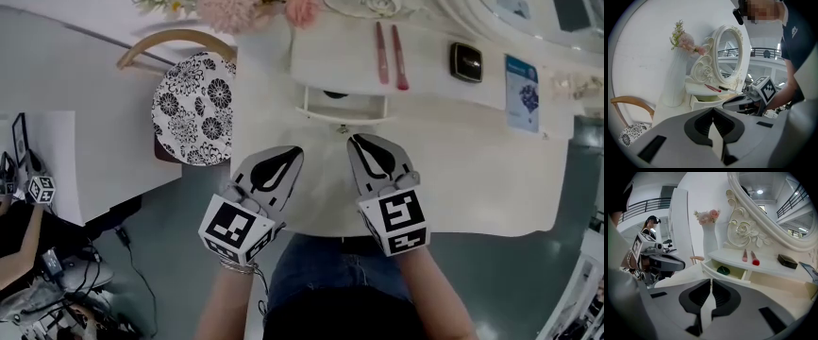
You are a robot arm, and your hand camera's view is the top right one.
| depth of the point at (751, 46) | 346.9 cm |
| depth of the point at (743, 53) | 59.6 cm |
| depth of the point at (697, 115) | 7.0 cm |
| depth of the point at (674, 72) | 14.8 cm |
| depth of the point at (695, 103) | 14.3 cm |
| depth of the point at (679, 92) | 18.1 cm |
